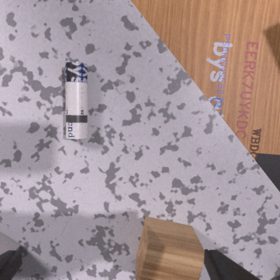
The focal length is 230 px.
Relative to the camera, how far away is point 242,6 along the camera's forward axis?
0.159 m

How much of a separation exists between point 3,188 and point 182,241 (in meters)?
0.133

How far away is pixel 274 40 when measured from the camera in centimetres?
16.2

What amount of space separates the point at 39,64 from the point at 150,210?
0.433 feet

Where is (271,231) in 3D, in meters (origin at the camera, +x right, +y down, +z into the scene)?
(0.100, 0.070, 0.175)

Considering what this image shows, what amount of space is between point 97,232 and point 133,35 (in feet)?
0.478

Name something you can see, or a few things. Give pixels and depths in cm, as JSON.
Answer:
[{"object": "battery", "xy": [76, 100], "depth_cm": 14.8}, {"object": "block", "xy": [168, 252], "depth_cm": 13.8}]

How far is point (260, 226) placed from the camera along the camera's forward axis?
175mm

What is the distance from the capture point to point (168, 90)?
162 millimetres

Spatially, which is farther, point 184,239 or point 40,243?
point 40,243

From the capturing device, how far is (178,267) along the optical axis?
13.9 centimetres

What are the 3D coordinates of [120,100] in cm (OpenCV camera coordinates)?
(-1.4, -2.8, 16.3)

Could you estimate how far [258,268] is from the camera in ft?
0.586

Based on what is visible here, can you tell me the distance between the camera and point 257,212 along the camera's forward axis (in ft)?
0.569

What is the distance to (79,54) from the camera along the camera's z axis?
15.9 cm
